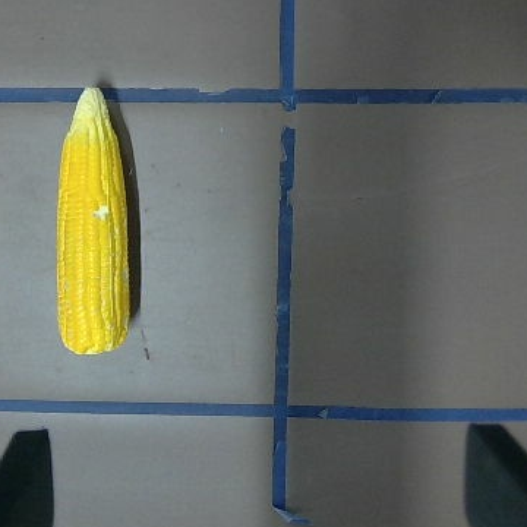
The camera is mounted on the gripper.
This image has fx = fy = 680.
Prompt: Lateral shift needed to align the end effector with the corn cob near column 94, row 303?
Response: left by 0.086 m

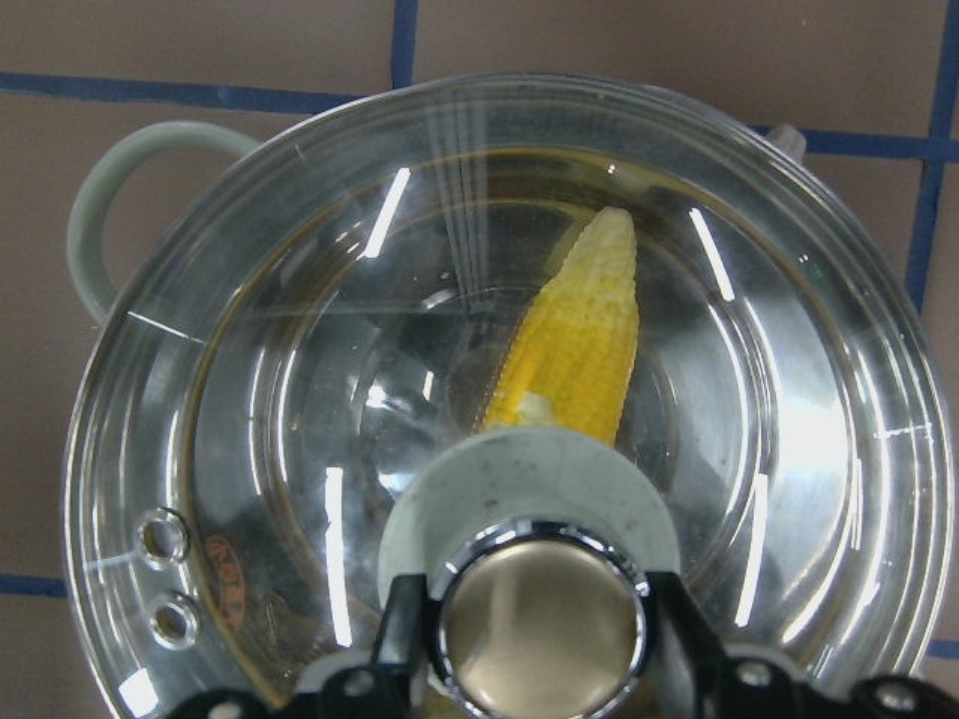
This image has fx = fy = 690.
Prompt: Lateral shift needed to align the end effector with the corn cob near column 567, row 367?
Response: right by 0.016 m

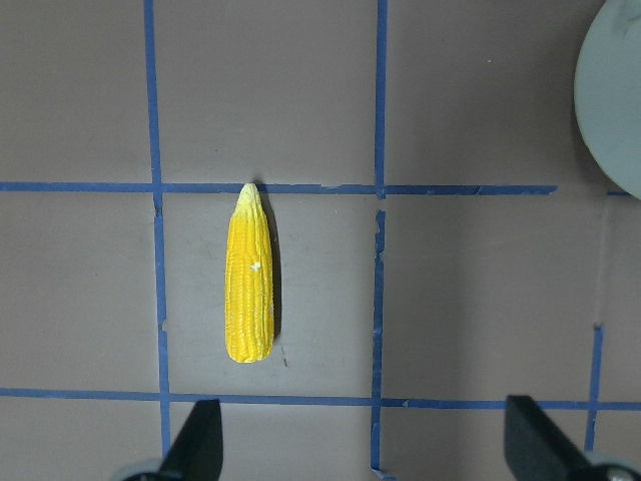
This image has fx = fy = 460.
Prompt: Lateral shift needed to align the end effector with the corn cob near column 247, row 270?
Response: left by 0.089 m

